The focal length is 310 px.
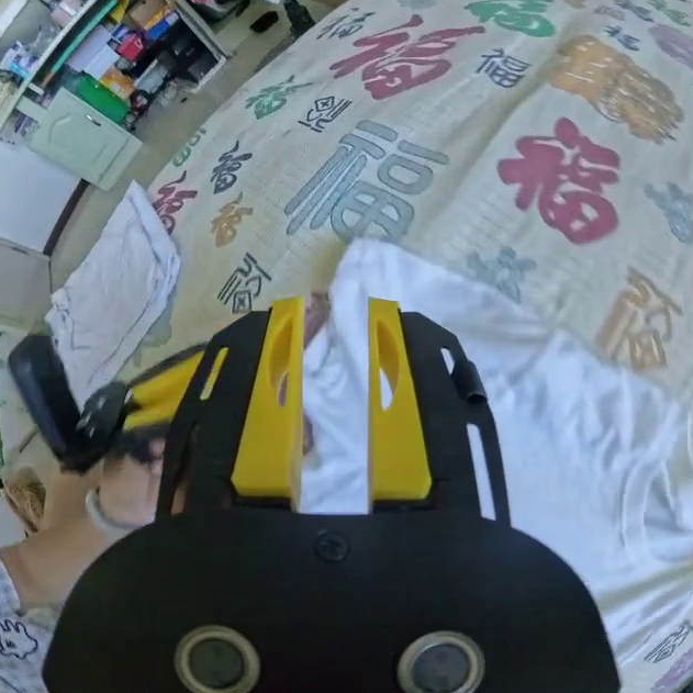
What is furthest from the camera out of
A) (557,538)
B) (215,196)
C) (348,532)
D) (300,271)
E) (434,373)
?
(215,196)

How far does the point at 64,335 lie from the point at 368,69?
2.232ft

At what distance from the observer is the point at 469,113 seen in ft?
0.84

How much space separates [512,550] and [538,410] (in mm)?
204

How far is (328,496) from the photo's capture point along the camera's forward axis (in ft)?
0.87

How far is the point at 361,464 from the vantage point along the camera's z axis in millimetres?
261

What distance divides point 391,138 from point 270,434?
33.4cm

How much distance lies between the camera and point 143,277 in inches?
14.93

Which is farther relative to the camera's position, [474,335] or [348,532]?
[474,335]

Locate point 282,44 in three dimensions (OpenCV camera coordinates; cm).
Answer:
(-32.8, -155.6, 108.5)

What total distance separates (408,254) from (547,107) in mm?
238

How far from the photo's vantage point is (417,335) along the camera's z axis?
0.10m

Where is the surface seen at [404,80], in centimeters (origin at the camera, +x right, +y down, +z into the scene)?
(7.7, -33.1, 29.2)

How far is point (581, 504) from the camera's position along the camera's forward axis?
0.620ft

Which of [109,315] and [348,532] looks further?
[109,315]

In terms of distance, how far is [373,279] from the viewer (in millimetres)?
275

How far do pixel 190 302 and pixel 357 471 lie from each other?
0.926 ft

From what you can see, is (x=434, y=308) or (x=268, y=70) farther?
(x=268, y=70)

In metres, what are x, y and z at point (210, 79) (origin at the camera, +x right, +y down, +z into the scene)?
(-0.820, -1.567, 1.278)

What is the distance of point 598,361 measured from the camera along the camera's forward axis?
0.20m

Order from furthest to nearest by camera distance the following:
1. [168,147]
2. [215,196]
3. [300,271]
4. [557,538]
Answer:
[168,147]
[215,196]
[300,271]
[557,538]

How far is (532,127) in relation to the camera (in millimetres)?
230

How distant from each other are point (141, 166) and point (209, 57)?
787mm
